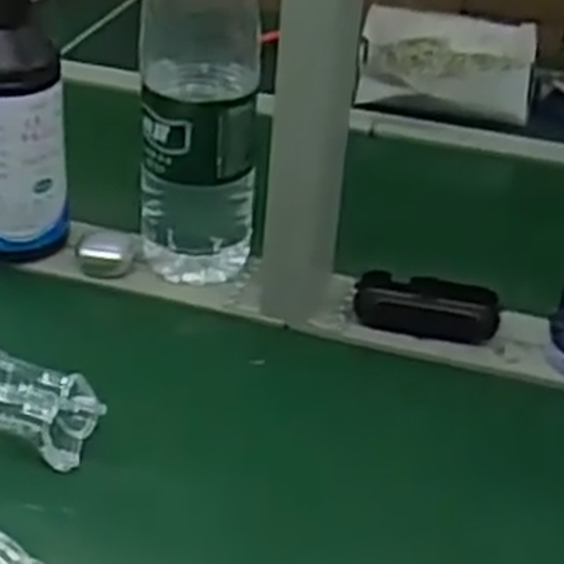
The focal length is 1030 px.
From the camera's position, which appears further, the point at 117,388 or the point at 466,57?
the point at 466,57

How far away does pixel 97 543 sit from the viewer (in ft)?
3.027

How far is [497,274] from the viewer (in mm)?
1210

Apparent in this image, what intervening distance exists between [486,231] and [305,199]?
1.655 feet

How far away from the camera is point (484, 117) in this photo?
3.822 feet

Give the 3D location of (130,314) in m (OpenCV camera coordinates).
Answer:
(-0.128, 0.028, 0.871)

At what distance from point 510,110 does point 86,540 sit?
649mm

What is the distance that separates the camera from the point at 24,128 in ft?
2.575

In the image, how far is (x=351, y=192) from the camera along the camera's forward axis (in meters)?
1.333

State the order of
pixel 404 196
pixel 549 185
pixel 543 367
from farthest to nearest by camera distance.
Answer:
pixel 404 196
pixel 549 185
pixel 543 367

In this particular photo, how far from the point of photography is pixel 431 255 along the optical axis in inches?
50.36

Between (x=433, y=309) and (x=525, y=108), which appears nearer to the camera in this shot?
(x=433, y=309)

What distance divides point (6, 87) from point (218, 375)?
28.9 centimetres

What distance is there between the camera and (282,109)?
71.5 centimetres

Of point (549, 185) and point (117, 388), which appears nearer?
point (117, 388)

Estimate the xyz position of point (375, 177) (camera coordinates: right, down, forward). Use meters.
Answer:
(0.117, -0.131, 1.303)

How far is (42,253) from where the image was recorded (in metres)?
0.854

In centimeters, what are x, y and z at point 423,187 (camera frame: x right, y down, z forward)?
(17.1, -11.4, 125.3)

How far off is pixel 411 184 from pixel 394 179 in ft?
0.091

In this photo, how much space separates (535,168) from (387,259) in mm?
270

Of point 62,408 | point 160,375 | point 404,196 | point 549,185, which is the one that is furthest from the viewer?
point 404,196

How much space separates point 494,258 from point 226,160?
1.699ft

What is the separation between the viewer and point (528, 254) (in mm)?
1161
